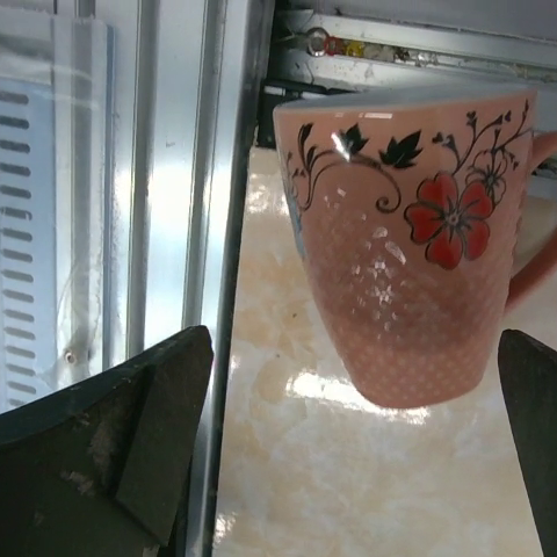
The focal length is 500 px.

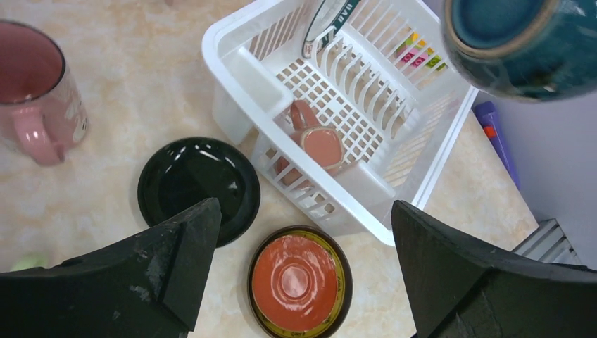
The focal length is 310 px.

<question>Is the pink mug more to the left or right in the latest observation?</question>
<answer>Left.</answer>
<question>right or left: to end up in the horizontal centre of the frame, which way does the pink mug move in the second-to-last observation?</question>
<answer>Left.</answer>
